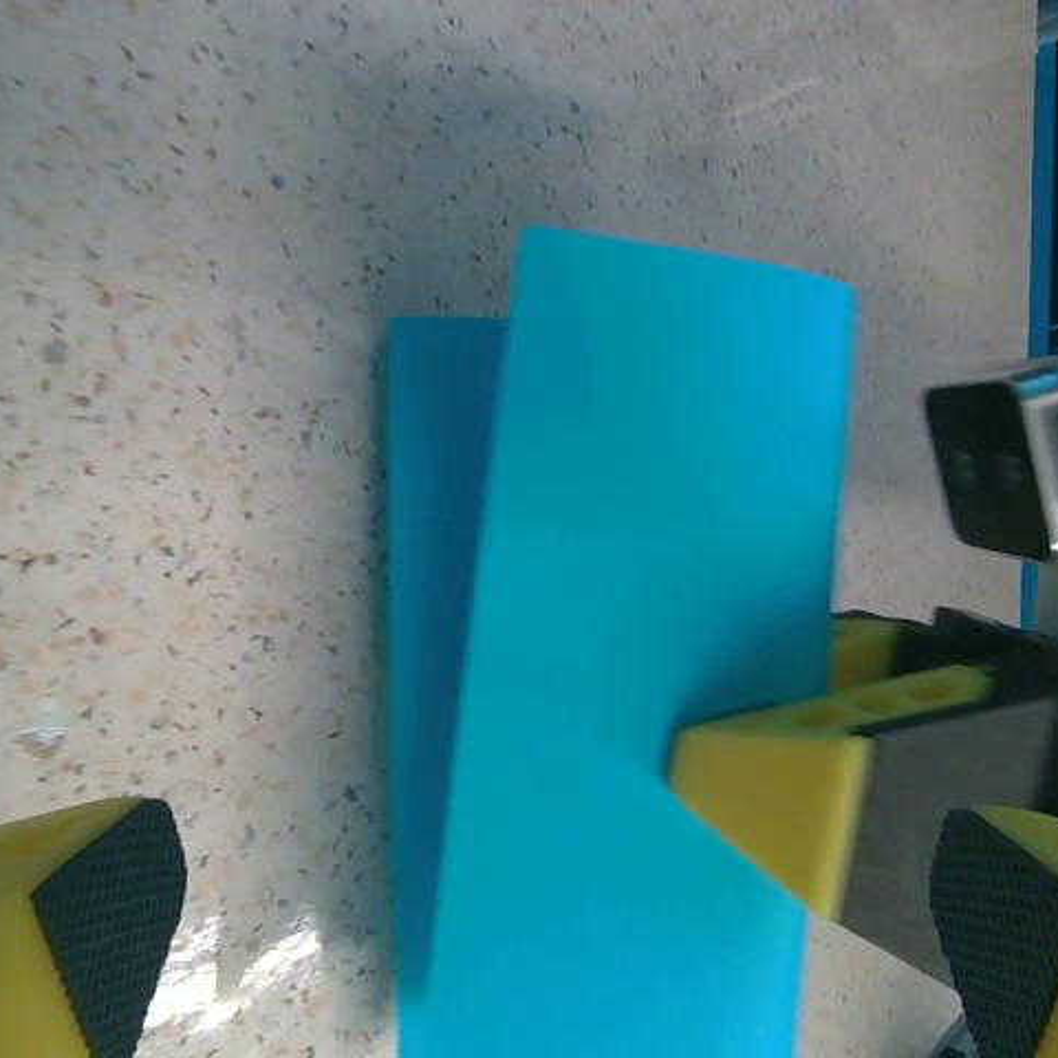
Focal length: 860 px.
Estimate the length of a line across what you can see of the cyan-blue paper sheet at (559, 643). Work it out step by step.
True span ≈ 10.2 cm
Edges: (391, 643), (827, 643)
Apparent span = 827 − 391 = 436 px
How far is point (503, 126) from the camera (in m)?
0.239
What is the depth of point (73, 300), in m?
0.161
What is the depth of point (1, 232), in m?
0.152
